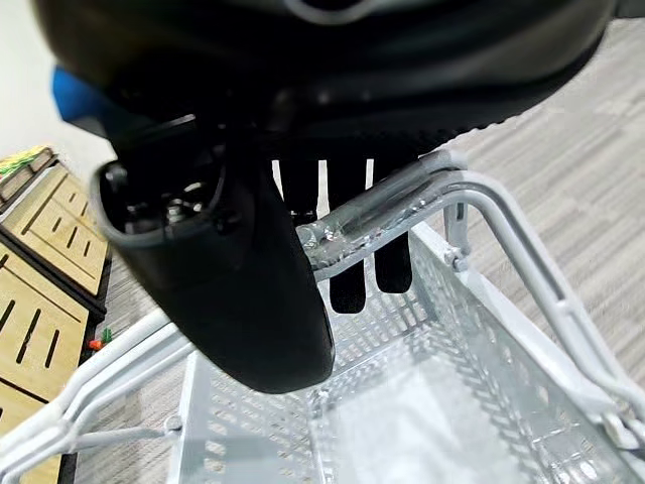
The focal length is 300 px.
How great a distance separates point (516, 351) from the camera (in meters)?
0.174

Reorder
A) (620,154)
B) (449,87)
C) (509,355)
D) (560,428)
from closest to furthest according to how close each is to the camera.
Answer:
(449,87) < (560,428) < (509,355) < (620,154)

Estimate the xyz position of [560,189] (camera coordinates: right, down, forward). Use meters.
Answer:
(0.759, -0.198, 0.959)

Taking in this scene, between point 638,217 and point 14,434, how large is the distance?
117.7cm

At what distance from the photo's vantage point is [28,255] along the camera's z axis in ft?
4.427

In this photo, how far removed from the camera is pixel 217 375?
282 millimetres

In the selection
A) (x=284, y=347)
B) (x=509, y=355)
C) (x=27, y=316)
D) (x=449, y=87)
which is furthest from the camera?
(x=27, y=316)

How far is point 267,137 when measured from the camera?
61 mm

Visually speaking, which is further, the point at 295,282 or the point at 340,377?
the point at 340,377

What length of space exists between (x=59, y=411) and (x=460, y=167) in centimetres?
19.8

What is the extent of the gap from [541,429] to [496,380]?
2.10 inches

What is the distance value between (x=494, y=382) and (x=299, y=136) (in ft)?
0.901

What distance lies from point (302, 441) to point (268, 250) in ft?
1.199

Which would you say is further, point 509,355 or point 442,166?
point 509,355

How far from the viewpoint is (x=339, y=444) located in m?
0.368

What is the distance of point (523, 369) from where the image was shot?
0.570 feet

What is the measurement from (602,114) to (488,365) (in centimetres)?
141.6

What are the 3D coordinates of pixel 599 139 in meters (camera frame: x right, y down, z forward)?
(0.964, -0.388, 1.043)

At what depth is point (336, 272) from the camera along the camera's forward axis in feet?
0.335

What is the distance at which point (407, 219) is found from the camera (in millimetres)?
102

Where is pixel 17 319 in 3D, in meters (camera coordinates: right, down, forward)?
(-1.088, 0.242, 1.078)

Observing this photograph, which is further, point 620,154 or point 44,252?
point 44,252

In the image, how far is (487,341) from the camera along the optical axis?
21.7 cm
